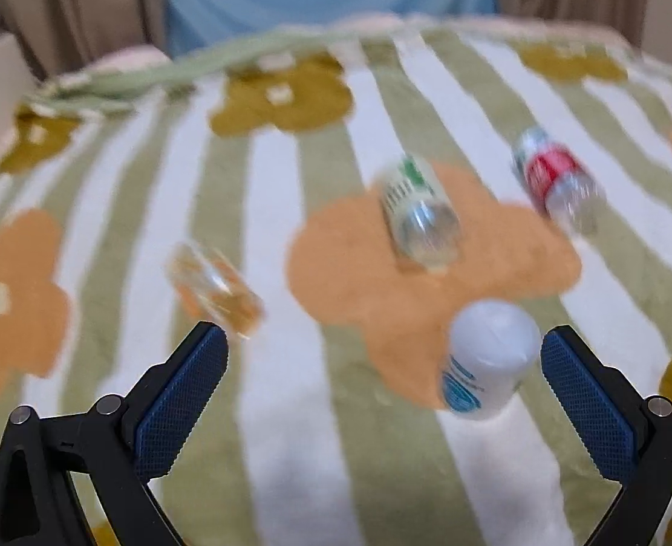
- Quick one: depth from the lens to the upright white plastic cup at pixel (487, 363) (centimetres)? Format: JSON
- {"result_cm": 17.5}
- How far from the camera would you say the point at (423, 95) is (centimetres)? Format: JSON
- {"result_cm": 49.4}
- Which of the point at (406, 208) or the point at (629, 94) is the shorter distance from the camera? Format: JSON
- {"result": "point at (406, 208)"}
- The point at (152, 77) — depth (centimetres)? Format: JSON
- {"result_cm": 57.9}
